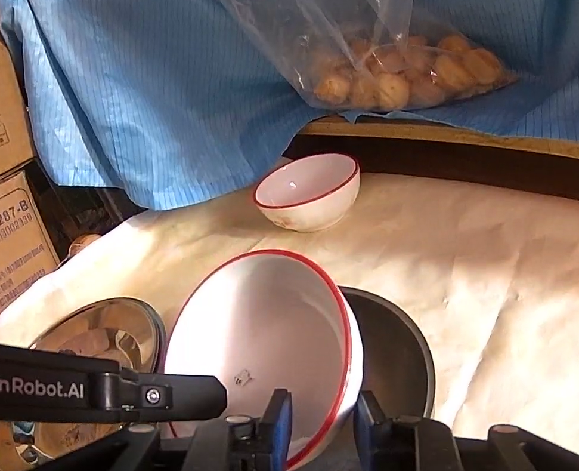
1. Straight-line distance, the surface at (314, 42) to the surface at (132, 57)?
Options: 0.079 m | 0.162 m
0.162 m
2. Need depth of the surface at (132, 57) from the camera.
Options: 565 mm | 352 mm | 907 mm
352 mm
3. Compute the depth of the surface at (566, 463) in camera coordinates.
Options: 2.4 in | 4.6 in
2.4 in
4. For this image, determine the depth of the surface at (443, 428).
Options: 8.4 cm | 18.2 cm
8.4 cm
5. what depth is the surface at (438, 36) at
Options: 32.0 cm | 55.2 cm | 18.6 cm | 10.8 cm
32.0 cm
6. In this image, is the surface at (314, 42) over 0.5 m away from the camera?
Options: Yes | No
No
